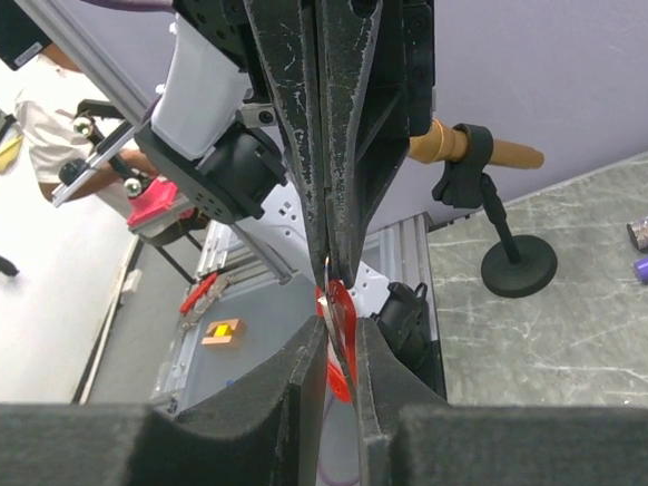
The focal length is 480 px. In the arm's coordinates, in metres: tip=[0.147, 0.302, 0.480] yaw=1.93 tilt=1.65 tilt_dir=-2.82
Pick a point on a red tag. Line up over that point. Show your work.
Red tag: pixel (339, 318)
Going straight down, the gripper lands at: (339, 326)
Offset right in the picture ≈ 0.003 m
Offset up in the picture ≈ -0.002 m
Picture right, in the arm's axes = (cos(yaw), sin(yaw)) = (cos(1.93), sin(1.93)) = (-0.352, 0.936)
Picture up, in the arm's axes = (-sin(yaw), cos(yaw)) = (-0.936, -0.352)
Move = offset right × picture right + offset up × picture up = 0.003 × (-0.352, 0.936) + (-0.002) × (-0.936, -0.352) = (0.001, 0.004) m
Goal = tip + move = (0.147, 0.302) + (0.001, 0.004) = (0.148, 0.306) m
Distance to move = √(0.001² + 0.004²) = 0.004 m
Lined up already (within 0.02 m)? 0.004 < 0.02, so yes
